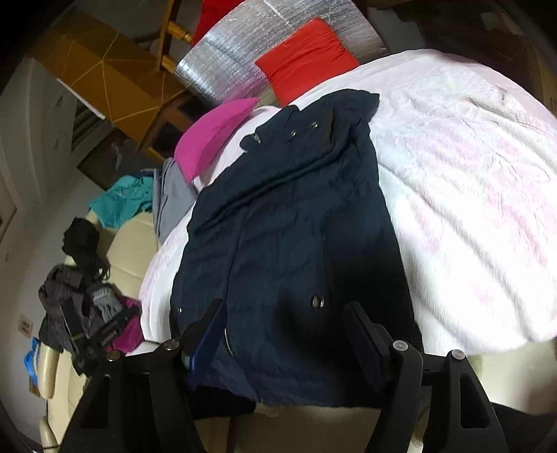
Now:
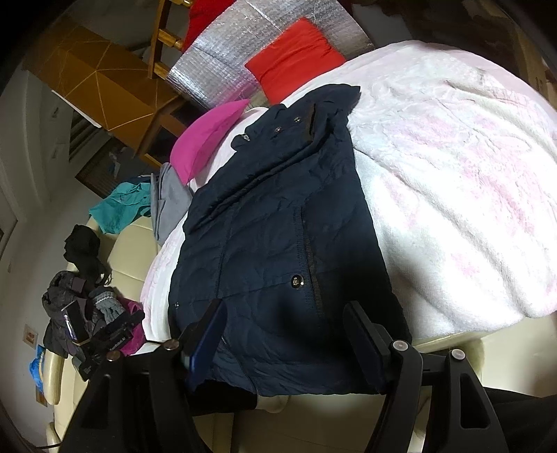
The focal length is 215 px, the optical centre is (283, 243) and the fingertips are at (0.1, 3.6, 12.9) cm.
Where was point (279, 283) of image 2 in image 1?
[296, 301]
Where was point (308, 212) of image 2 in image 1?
[329, 229]
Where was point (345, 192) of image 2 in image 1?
[370, 212]
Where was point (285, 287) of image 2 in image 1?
[301, 304]
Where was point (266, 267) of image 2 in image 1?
[281, 283]
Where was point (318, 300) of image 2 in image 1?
[335, 320]
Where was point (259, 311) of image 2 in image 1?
[271, 328]
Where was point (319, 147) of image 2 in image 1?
[338, 157]
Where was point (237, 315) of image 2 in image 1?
[247, 329]
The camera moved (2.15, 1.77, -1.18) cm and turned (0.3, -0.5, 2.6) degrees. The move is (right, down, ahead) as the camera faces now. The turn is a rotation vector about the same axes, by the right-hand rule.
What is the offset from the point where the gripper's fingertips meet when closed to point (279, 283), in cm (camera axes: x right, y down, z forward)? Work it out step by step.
In image 1: (296, 301)
Lens distortion: small
Corrected for the turn = (296, 301) rotated by (-0.3, 0.5, -2.6) degrees = (301, 302)
Shift in x = 301 - 279 = 22 px
Pixels from centre = 301 - 283 = 18 px
Depth = (focal length * move right - pixels from centre * move ahead) / shift = (215 * 2.15 - 18 * (-1.18)) / 22 = (462.25 - (-21.24)) / 22 = 483.49 / 22 = 22.0 cm
Right of the camera = (x - centre x) * depth / focal length = (279 - 283) * 22.0 / 215 = -0.4 cm
Down from the camera = (y - centre y) * depth / focal length = (283 - 243) * 22.0 / 215 = 4.1 cm
From the fingertips = (right, down, depth) - fingertips = (-0.4, 4.1, 22.0) - (0.1, 3.6, 12.9) = (-0.5, 0.5, 9.1) cm
Between the fingers? no
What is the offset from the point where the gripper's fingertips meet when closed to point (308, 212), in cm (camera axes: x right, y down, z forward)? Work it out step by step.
In image 1: (329, 229)
Lens distortion: small
Corrected for the turn = (329, 229) rotated by (-0.3, 0.5, -2.6) degrees = (330, 228)
Shift in x = 330 - 308 = 22 px
Pixels from centre = 330 - 283 = 47 px
Depth = (focal length * move right - pixels from centre * move ahead) / shift = (215 * 2.15 - 47 * (-1.18)) / 22 = (462.25 - (-55.46)) / 22 = 517.71 / 22 = 23.5 cm
Right of the camera = (x - centre x) * depth / focal length = (308 - 283) * 23.5 / 215 = 2.7 cm
Down from the camera = (y - centre y) * depth / focal length = (212 - 243) * 23.5 / 215 = -3.4 cm
From the fingertips = (right, down, depth) - fingertips = (2.7, -3.4, 23.5) - (0.1, 3.6, 12.9) = (2.6, -7.0, 10.6) cm
Between the fingers? no
